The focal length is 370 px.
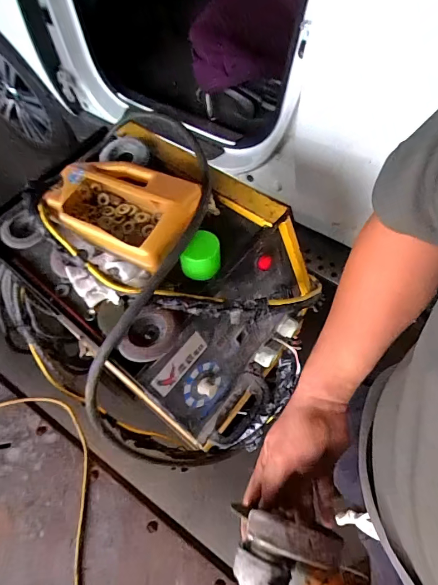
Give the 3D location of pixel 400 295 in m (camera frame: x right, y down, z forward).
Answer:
(0.184, 0.003, 0.371)

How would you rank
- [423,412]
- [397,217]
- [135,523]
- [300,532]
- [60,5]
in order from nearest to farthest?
[423,412] < [300,532] < [397,217] < [135,523] < [60,5]

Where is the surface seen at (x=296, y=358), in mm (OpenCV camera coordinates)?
(167, 141, 793)

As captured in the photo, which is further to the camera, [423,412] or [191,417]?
[191,417]

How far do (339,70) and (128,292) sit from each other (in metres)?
0.728

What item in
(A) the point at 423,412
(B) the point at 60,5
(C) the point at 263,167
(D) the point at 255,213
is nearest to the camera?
(A) the point at 423,412

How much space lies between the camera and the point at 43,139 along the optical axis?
89.51 inches

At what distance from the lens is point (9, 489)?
2.523ft

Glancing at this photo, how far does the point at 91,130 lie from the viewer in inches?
71.76

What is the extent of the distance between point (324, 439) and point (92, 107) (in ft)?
5.987

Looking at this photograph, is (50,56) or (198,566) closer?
(198,566)

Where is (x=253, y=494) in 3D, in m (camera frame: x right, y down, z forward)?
(0.036, 0.212, 0.384)

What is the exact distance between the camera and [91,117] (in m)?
1.763

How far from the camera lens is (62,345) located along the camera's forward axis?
3.744 ft

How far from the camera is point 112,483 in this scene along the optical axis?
2.516 ft

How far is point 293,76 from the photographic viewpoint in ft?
2.868

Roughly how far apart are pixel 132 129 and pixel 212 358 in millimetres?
489

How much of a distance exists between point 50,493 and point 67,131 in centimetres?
169.5

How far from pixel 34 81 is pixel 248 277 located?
190.8 cm

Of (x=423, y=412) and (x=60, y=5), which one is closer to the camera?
(x=423, y=412)

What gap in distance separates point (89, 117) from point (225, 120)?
29.33 inches

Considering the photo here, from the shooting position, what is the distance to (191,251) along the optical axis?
0.563 metres

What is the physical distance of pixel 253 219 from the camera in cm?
64.2
